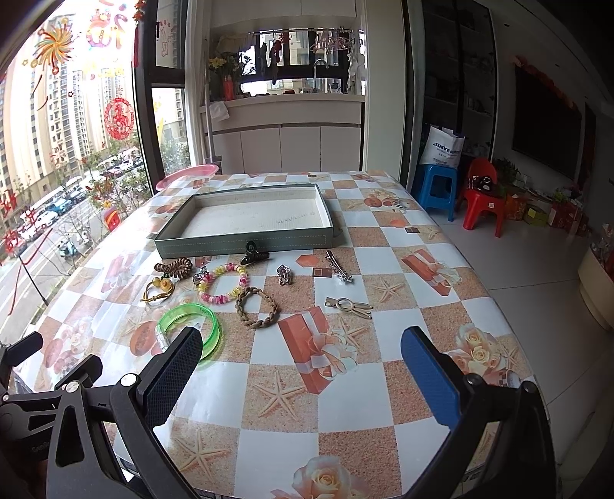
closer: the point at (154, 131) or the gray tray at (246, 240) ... gray tray at (246, 240)
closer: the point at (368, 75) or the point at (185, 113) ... point at (368, 75)
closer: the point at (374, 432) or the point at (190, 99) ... point at (374, 432)
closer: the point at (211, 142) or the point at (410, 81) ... point at (410, 81)
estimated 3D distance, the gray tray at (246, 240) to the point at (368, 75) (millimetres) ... 1461
